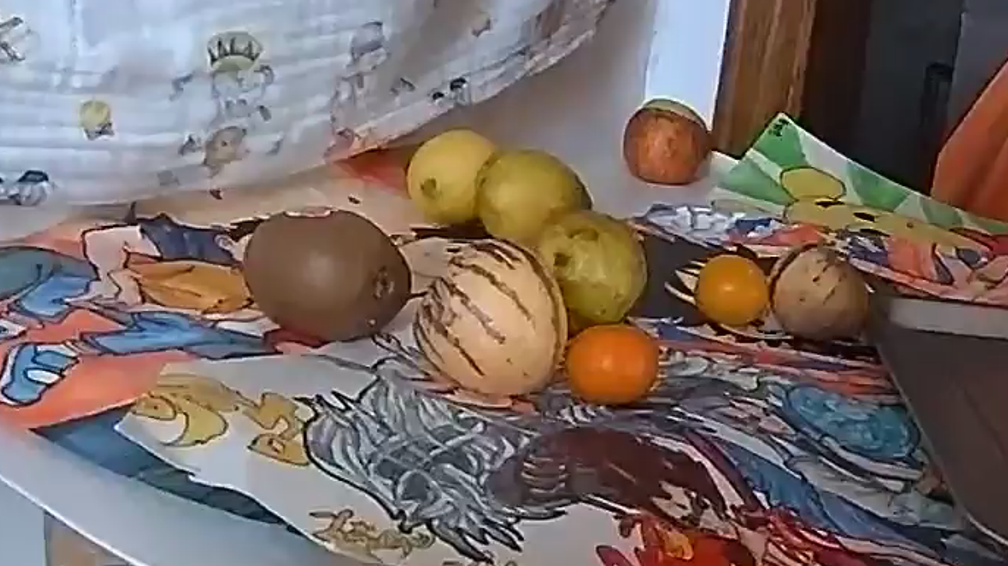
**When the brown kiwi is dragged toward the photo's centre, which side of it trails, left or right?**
Left.

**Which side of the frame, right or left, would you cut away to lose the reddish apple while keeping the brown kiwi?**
Right.

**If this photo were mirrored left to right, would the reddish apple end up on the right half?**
No.

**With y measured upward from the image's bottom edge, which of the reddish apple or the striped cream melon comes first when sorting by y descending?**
The reddish apple.

